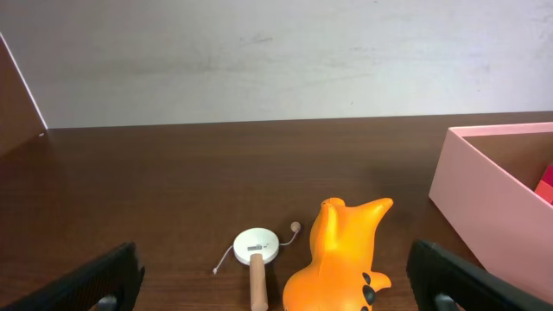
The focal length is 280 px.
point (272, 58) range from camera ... 56.2 centimeters
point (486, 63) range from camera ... 55.6 centimeters
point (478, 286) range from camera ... 6.4 centimeters
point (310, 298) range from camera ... 20.4 centimeters
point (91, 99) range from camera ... 61.5 centimeters
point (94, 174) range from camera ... 47.0 centimeters
